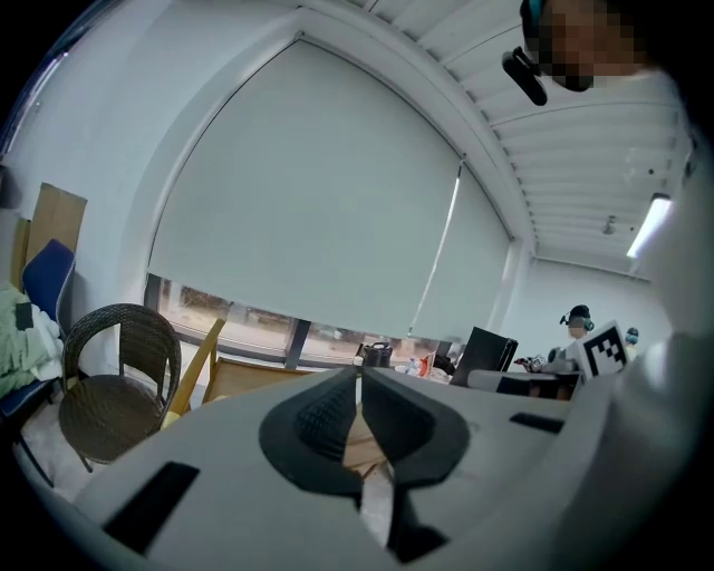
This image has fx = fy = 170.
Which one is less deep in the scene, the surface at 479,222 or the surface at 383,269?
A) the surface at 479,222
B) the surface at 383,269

B) the surface at 383,269

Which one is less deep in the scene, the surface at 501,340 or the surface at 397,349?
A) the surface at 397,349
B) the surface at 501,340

B) the surface at 501,340

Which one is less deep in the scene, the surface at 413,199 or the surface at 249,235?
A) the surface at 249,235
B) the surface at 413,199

A) the surface at 249,235

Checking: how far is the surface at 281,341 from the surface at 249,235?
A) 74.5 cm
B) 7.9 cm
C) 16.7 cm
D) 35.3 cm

A) 74.5 cm

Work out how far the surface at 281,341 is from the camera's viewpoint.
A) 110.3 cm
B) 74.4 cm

A) 110.3 cm

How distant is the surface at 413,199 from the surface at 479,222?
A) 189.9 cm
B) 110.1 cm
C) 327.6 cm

B) 110.1 cm

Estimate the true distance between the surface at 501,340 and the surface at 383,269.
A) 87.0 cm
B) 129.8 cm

B) 129.8 cm

